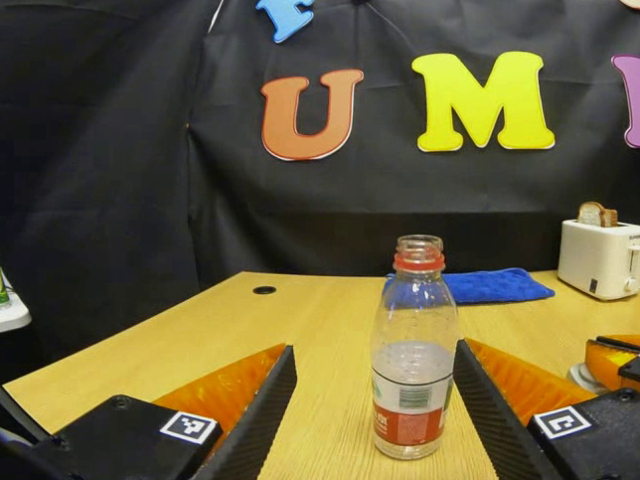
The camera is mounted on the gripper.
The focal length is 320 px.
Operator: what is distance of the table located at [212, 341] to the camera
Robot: about 444 millimetres
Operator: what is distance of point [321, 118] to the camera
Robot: about 758 millimetres
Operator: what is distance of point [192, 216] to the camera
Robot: about 908 millimetres
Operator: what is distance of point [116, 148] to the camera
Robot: about 708 millimetres
